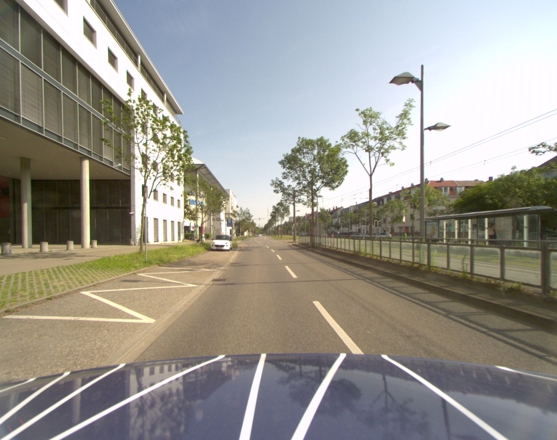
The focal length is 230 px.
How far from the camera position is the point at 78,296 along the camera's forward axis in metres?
5.71

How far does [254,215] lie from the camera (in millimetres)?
63154

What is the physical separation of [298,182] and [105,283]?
17911 millimetres

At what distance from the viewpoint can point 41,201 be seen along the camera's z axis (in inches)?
941

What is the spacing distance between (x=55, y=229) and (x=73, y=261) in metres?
19.5

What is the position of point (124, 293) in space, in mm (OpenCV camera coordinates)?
(-4343, 2072, 6228)

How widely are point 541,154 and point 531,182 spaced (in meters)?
18.3

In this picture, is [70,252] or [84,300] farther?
[70,252]

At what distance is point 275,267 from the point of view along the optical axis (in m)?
11.6

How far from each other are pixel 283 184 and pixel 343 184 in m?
6.68

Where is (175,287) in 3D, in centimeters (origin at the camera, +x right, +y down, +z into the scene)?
(-334, 219, 727)

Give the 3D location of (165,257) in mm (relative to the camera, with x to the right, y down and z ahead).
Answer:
(-6629, 2229, 13260)

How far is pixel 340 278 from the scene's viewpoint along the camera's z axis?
8526 mm

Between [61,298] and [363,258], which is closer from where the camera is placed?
[61,298]

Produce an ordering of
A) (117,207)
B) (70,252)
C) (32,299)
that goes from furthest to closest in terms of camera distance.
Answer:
1. (117,207)
2. (70,252)
3. (32,299)

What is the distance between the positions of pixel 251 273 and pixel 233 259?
586 cm

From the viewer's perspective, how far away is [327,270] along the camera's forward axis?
10163 millimetres

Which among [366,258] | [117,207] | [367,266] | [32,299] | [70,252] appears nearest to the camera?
[32,299]

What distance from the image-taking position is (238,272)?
34.8ft

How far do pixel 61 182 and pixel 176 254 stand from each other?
19.5 meters

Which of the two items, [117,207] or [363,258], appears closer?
[363,258]

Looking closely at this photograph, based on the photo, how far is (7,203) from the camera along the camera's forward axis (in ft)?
77.4

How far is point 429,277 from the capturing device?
6.95m
